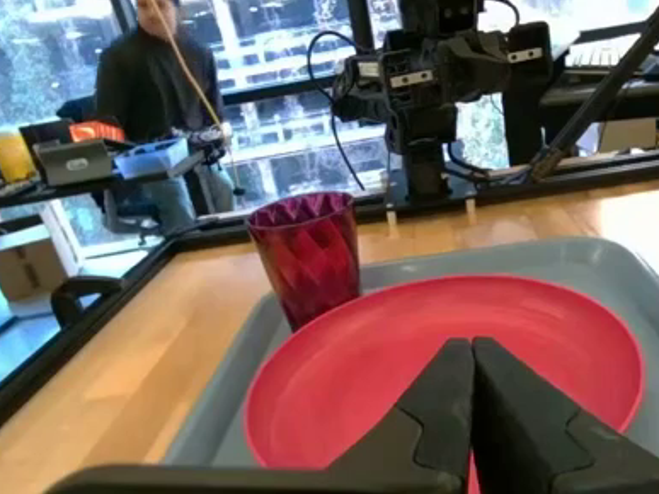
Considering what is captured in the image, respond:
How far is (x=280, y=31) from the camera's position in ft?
10.94

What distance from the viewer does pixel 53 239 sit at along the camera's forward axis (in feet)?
11.19

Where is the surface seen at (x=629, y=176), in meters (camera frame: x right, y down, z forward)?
(0.413, -0.099, 0.710)

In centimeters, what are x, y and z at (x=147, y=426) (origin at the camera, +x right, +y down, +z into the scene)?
(-13.3, 13.3, 42.7)

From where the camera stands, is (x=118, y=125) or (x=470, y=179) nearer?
(x=470, y=179)

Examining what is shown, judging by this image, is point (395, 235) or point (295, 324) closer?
point (295, 324)

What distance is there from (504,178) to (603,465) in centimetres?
75.8

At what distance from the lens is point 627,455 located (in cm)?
5.6

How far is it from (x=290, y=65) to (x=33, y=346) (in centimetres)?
201.8

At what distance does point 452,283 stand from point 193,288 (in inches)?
13.40

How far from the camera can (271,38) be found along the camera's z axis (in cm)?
335.5

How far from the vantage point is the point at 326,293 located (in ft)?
1.52

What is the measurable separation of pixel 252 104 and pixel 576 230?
3044 millimetres

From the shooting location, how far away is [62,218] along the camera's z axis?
11.857ft

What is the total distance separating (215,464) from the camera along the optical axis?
0.36m

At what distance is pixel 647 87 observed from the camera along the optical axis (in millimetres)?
902

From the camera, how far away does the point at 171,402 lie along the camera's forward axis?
17.72 inches

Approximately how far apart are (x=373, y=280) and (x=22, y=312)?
3186mm

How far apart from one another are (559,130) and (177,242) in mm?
772

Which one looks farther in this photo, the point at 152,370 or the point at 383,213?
the point at 383,213

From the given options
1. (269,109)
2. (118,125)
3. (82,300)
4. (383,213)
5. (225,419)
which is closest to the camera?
(225,419)

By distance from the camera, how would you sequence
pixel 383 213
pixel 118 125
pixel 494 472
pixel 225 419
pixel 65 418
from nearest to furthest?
pixel 494 472 < pixel 225 419 < pixel 65 418 < pixel 383 213 < pixel 118 125

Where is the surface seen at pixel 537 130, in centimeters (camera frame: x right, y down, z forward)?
(43.2, -24.4, 110.4)
